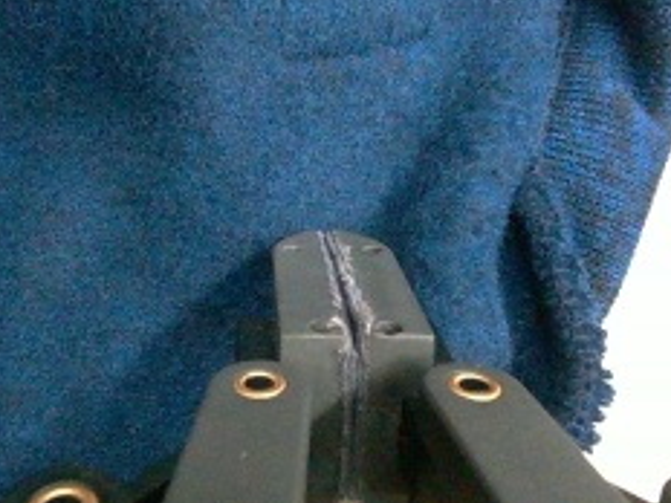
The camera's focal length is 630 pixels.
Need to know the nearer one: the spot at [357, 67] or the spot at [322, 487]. The spot at [322, 487]
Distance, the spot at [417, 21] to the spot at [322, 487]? About 0.091 meters
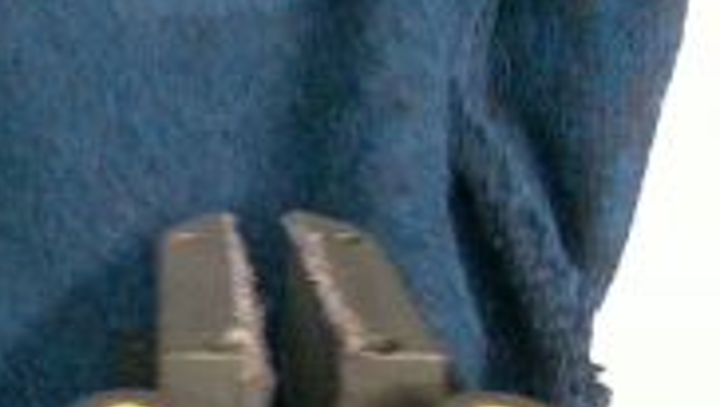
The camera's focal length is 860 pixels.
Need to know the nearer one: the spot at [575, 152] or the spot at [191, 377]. The spot at [191, 377]
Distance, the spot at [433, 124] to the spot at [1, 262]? About 0.059 meters
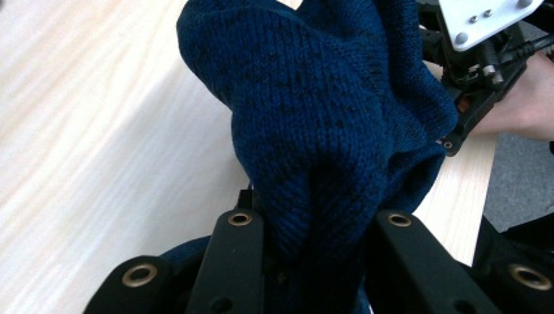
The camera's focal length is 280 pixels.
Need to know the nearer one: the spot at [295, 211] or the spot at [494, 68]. The spot at [295, 211]
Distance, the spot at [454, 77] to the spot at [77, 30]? About 0.335 meters
